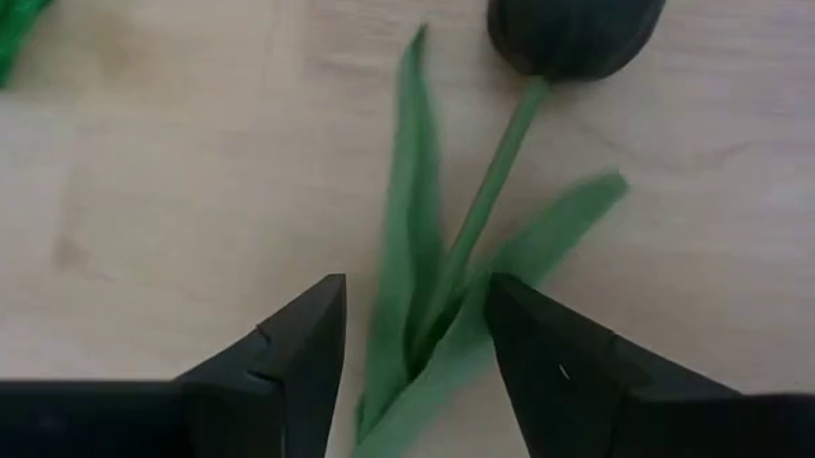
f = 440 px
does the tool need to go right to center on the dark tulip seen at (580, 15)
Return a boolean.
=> true
